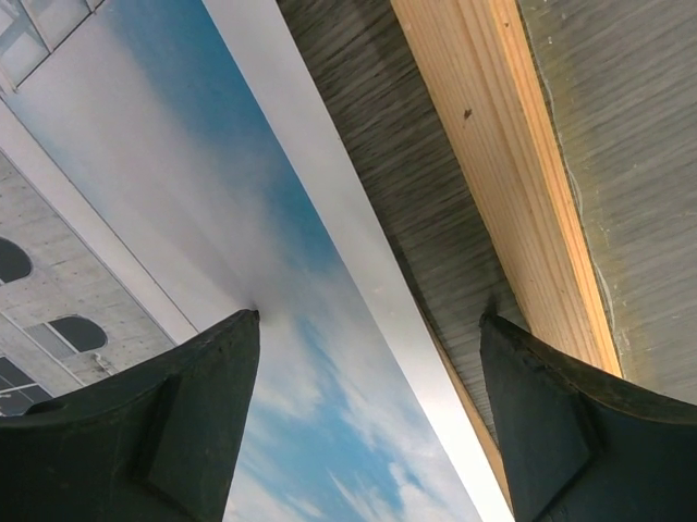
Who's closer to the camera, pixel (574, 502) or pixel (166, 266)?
Pixel (574, 502).
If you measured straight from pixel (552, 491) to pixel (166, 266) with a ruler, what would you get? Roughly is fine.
121 mm.
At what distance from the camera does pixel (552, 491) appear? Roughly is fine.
86 mm.
